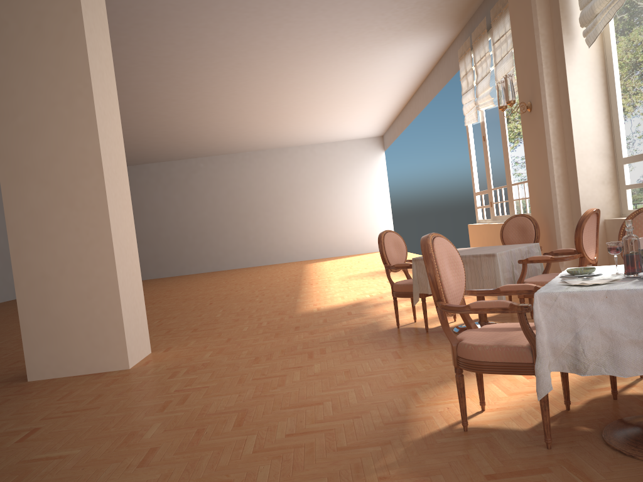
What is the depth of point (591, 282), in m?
2.13
